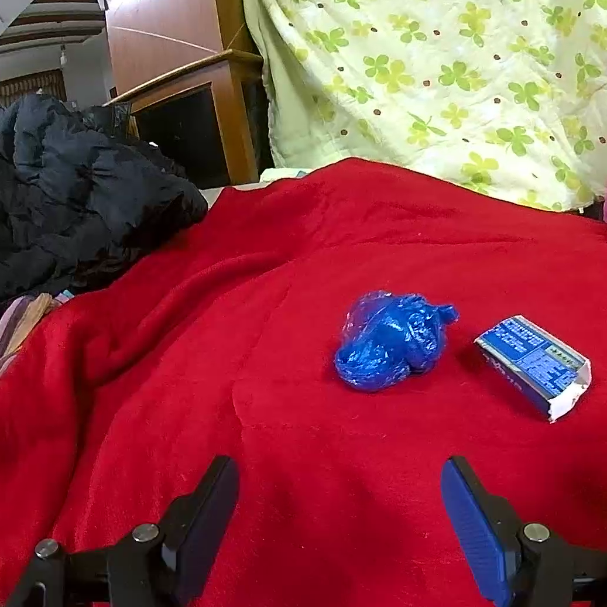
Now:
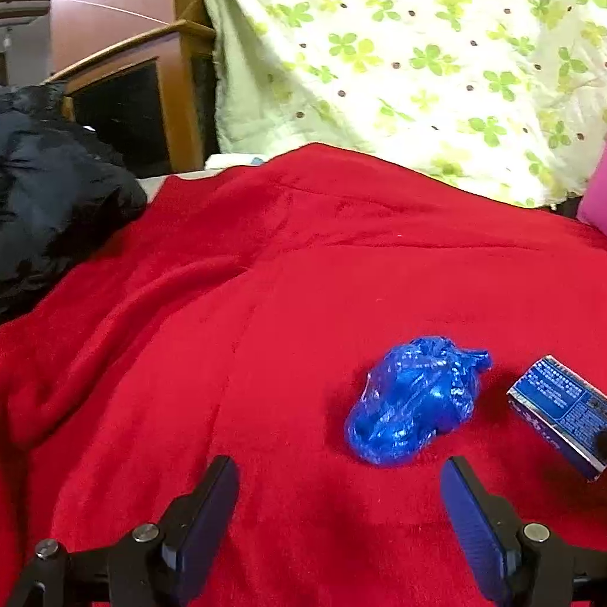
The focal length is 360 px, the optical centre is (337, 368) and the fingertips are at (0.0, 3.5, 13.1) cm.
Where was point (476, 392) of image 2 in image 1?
[441, 336]
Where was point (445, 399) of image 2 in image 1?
[410, 337]
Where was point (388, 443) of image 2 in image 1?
[364, 367]
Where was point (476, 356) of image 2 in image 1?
[444, 308]
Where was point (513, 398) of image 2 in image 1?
[480, 346]
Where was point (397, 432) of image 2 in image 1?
[374, 362]
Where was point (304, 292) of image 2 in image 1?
[330, 278]
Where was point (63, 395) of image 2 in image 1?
[130, 346]
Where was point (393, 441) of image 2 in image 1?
[371, 368]
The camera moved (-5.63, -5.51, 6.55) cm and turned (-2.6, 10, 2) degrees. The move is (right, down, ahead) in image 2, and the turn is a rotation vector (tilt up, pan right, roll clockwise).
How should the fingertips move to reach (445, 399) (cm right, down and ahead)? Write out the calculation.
Match in image 1: (410, 337)
Lens distortion: small
With the camera's turn undone = (410, 337) rotated by (2.6, -10, -2) degrees = (345, 320)
Disparity in x = 345 − 445 = -100 px
Pixels from centre = 345 − 337 = 8 px
Depth = (focal length × move right − pixels from centre × move ahead) / disparity = (360 × (-5.63) − 8 × 6.55) / (-100) = (-2026.8 − 52.4) / (-100) = -2079.2 / (-100) = 20.8 cm
Right of the camera ≈ 6.4 cm
Down from the camera ≈ 1.9 cm
Offset = (right, down, depth) − fingertips = (6.4, 1.9, 20.8) − (0.0, 3.5, 13.1) = (6.4, -1.6, 7.7) cm
If I closed now, would that point be between the fingertips? no
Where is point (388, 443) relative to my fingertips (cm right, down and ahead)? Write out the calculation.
Match in image 1: (364, 367)
Lens distortion: small
With the camera's turn undone = (364, 367) rotated by (2.6, -10, -2) degrees = (301, 351)
Disparity in y = 351 − 443 = -92 px
Pixels from centre = 351 − 368 = -17 px
Depth = (focal length × move down − pixels from centre × move ahead) / disparity = (360 × (-5.51) − (-17) × 6.55) / (-92) = (-1983.6 − (-111.35)) / (-92) = -1872.25 / (-92) = 20.4 cm
Right of the camera = (x − centre x) × depth / focal length = (388 − 337) × 20.4 / 360 = 2.9 cm
Down from the camera = (y − centre y) × depth / focal length = (443 − 368) × 20.4 / 360 = 4.2 cm
Offset = (right, down, depth) − fingertips = (2.9, 4.2, 20.4) − (0.0, 3.5, 13.1) = (2.9, 0.7, 7.3) cm
If I closed now, would that point be between the fingertips? no
